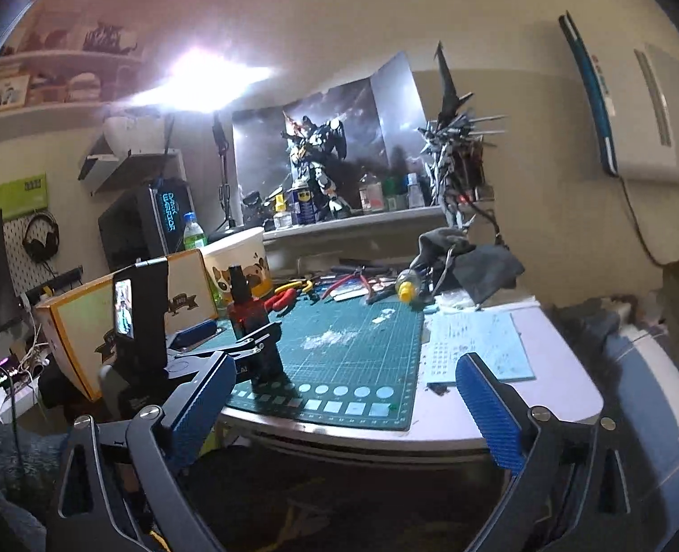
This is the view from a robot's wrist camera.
Operator: Tell me the distance between the point at (442,353) and the point at (149,309). (in cm)
Robot: Approx. 29.0 centimeters
Operator: Which of the point at (460,169) and the point at (130,333) is the camera farther from?
Robot: The point at (460,169)
Operator: I need to know if the point at (296,58) is closer than 30 centimeters to the camera. Answer yes or no.
Robot: No
Operator: Quick one: the point at (149,309) or the point at (243,113), which is farther out from the camera?
Robot: The point at (243,113)
Operator: camera to the point at (442,353) distance pls
(in cm)
Robot: Approx. 29.0 centimeters
Operator: Distance of the point at (243,113) relative to the point at (292,427) (cm)?
Robot: Approx. 83.4 centimeters
Operator: 40 centimeters — is the point at (292,427) closer than that to the camera? Answer yes or no.
Robot: Yes
